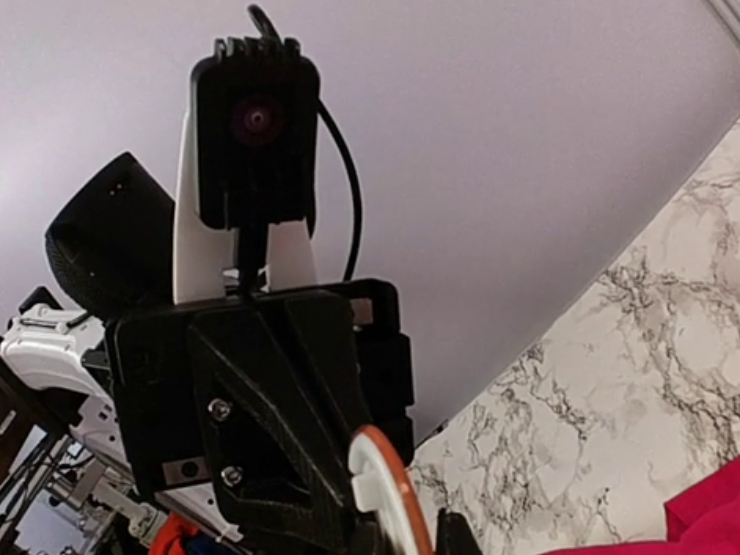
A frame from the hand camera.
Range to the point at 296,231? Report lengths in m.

0.170 meters

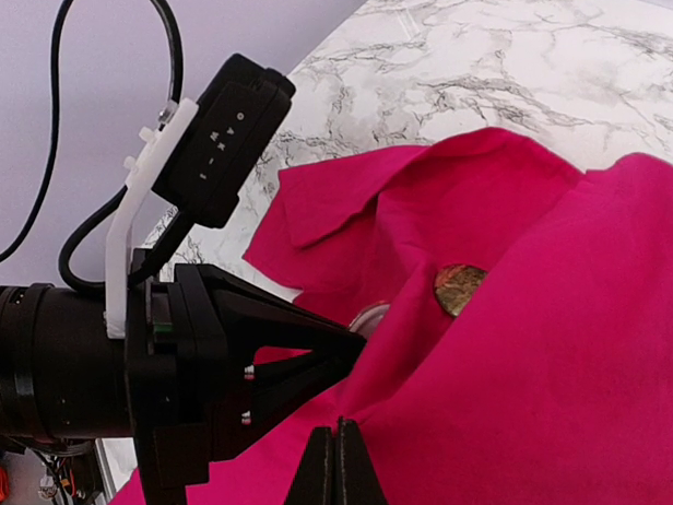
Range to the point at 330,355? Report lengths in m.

0.162 meters

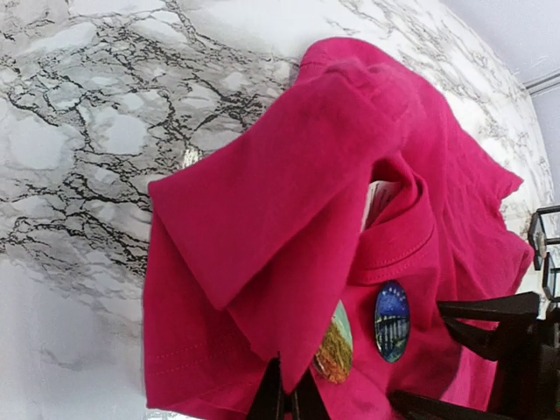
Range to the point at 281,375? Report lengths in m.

0.078 meters

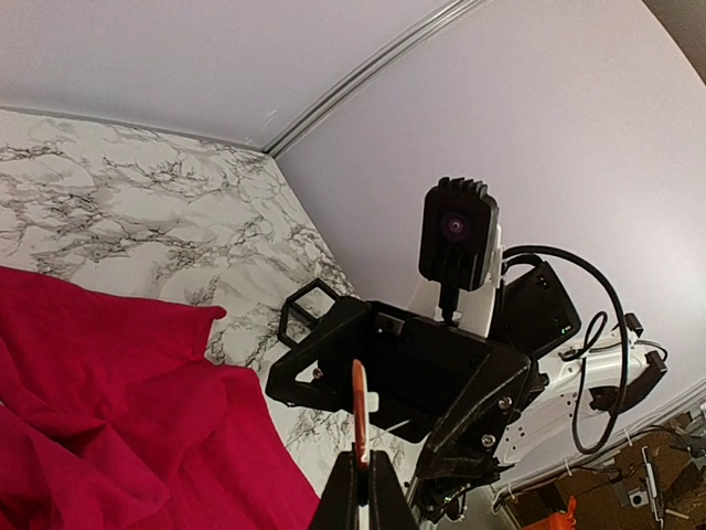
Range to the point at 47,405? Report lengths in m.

0.204 meters

